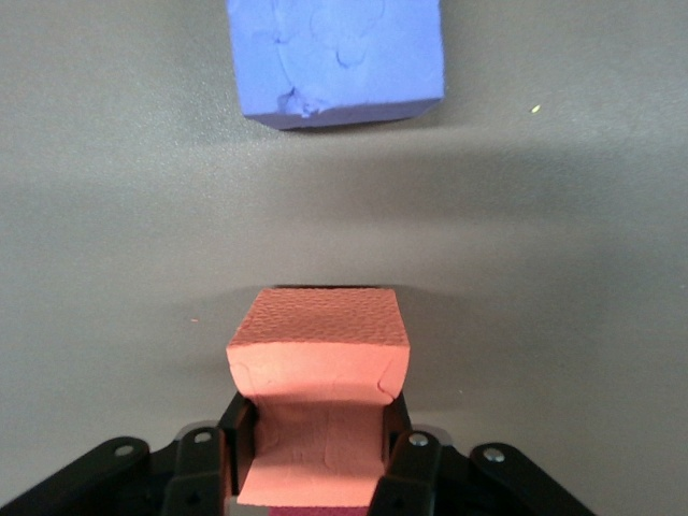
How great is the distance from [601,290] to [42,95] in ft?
0.870

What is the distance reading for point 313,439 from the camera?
14.2 cm

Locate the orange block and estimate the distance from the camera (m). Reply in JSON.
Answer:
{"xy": [319, 344], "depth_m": 0.134}

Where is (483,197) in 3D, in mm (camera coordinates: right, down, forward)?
(60, -29, 185)

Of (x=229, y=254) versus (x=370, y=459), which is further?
(x=229, y=254)

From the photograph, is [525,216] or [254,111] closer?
[254,111]

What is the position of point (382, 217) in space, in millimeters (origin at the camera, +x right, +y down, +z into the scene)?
(16, -20, 188)

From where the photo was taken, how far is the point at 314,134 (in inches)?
7.08

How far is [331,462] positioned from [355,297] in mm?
66

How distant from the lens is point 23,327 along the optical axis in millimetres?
204

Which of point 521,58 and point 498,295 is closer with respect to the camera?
point 521,58

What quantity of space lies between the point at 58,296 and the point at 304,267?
0.397ft

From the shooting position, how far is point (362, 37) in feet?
0.393

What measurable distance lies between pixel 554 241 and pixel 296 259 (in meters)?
0.118

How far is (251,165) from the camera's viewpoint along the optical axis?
183 mm

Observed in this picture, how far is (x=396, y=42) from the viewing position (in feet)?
0.393

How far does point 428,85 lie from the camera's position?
0.404ft

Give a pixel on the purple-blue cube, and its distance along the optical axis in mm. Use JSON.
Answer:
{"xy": [335, 60], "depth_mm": 121}

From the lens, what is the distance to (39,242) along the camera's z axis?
193mm
